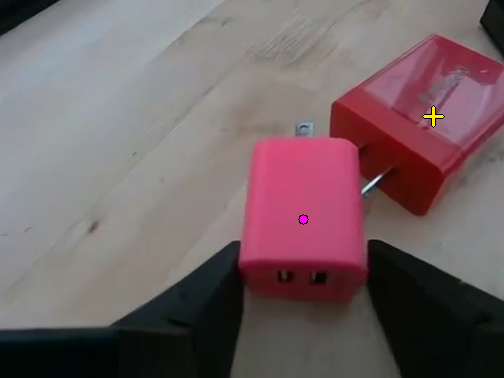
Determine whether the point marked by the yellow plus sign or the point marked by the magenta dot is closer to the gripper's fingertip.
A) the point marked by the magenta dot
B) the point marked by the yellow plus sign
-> A
